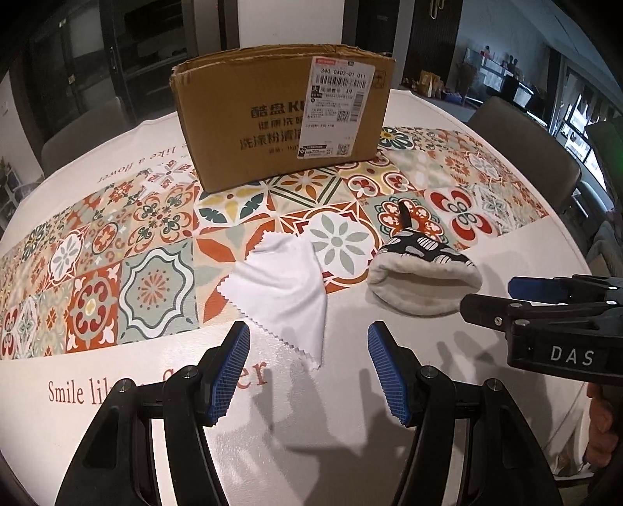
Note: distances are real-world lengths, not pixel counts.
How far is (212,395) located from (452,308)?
19.1cm

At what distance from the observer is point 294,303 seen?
184mm

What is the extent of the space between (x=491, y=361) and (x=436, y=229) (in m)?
0.151

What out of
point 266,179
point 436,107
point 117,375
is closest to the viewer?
point 117,375

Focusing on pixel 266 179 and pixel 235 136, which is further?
pixel 266 179

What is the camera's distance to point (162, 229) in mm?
230

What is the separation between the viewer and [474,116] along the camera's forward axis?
467mm

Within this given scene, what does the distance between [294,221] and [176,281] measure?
0.423ft

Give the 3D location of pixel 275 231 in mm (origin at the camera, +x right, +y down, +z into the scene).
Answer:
(-32, -32, 230)

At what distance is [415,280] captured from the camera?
0.560 feet

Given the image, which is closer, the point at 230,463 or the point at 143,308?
the point at 230,463

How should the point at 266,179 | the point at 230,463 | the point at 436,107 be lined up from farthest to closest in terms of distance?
the point at 436,107 → the point at 266,179 → the point at 230,463

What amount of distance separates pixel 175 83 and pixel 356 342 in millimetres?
267

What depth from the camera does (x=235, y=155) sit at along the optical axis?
0.228 meters

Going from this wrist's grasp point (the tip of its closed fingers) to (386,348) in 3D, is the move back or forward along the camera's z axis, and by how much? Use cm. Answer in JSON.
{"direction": "back", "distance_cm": 3.9}

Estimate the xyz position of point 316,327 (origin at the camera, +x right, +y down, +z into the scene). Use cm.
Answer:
(0.6, 4.7, 17.6)

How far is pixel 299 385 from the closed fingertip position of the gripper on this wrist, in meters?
0.056

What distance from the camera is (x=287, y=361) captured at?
16.3cm

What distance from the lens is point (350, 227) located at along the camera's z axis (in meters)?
0.235

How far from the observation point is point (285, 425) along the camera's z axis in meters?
0.137

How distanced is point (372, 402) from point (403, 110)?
1.945 feet

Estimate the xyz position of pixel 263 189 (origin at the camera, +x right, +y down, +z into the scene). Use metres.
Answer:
(-0.053, -0.087, 0.264)

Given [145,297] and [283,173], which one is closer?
[145,297]

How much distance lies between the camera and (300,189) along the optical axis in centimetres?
26.5

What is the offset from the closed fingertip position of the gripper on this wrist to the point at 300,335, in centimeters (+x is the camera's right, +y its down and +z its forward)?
(-0.6, 1.7, 4.1)

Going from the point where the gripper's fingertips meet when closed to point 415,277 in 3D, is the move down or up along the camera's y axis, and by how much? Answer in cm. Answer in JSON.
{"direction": "up", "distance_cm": 2.5}

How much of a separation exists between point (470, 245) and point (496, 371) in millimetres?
143
